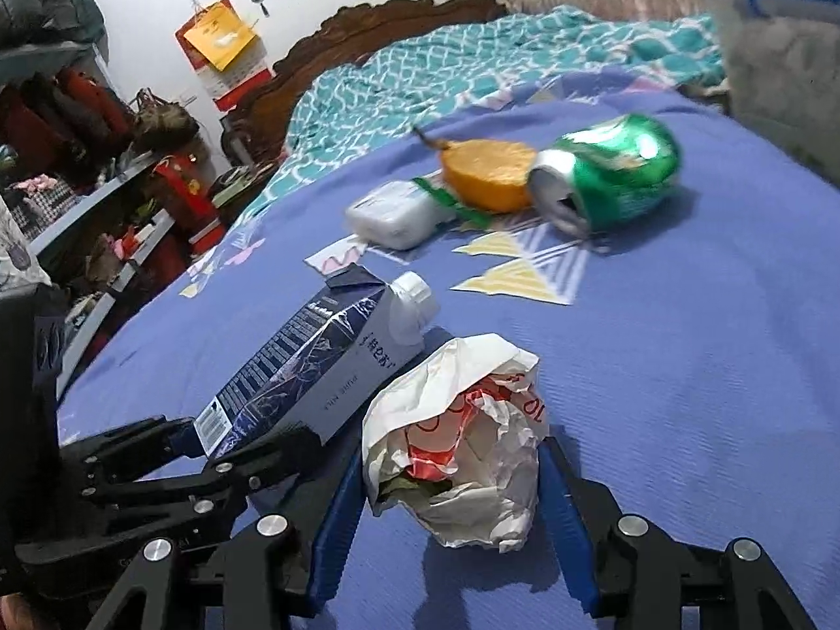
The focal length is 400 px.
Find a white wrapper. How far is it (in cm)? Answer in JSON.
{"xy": [464, 419], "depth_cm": 10.7}
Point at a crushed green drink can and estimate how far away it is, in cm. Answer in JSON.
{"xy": [601, 177], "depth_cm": 19.8}
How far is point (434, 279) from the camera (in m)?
0.263
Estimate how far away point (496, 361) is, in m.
0.116
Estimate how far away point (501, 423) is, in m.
0.107
